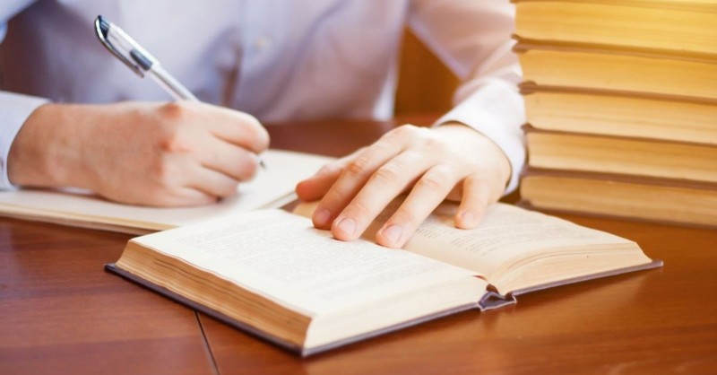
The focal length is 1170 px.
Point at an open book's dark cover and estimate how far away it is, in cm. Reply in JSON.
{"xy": [481, 305], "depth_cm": 55.7}
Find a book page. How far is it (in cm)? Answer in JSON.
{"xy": [299, 261], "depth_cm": 56.3}
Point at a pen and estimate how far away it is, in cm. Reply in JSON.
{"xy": [140, 60], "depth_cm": 72.9}
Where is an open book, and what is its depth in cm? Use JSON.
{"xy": [362, 274], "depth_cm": 54.7}
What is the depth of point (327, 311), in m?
0.506
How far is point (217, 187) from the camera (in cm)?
71.5
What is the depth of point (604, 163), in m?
0.710
